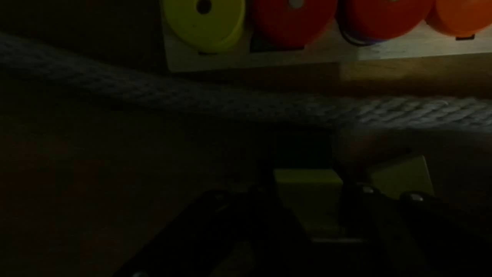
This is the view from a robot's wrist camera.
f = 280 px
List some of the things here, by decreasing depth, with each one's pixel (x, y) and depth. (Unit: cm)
white rope: [25, 56]; 15.3 cm
wooden board: [423, 41]; 14.5 cm

